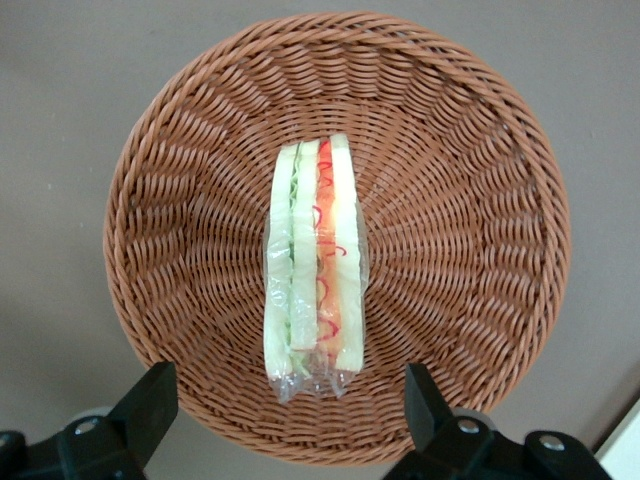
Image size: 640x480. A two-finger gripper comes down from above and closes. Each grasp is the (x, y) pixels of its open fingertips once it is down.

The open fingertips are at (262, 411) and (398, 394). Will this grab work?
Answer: No

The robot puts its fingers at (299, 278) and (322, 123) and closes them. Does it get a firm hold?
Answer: No

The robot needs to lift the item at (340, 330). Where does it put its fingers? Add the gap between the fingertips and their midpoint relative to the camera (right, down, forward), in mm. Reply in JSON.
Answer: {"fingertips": [[235, 330], [404, 302]], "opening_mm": 88, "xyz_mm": [-2, 37, 199]}

